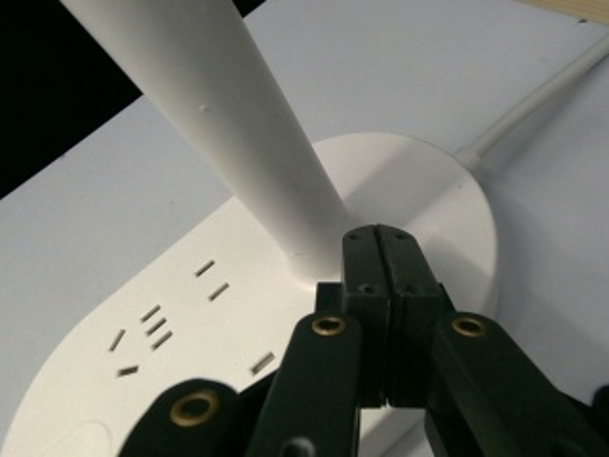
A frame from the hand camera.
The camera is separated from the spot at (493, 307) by 11 cm.
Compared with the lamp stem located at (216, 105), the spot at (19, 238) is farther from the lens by 19 cm.
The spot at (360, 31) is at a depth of 25 cm.
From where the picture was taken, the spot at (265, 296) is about 13 cm away.
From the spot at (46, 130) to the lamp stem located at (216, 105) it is 32 cm.
